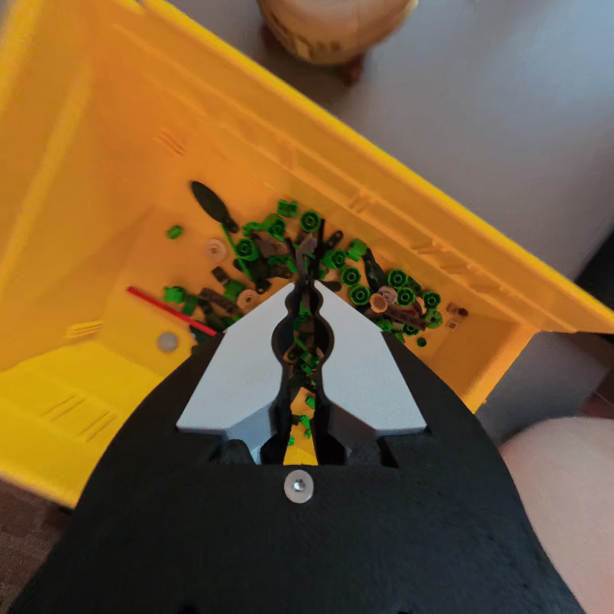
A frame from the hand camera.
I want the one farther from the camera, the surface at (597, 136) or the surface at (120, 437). the surface at (597, 136)
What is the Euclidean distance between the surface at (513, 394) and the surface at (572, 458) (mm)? 55 millimetres
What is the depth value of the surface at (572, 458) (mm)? 199 millimetres
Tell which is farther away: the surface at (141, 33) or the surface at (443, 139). the surface at (443, 139)
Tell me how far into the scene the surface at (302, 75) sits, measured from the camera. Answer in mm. 188 millimetres
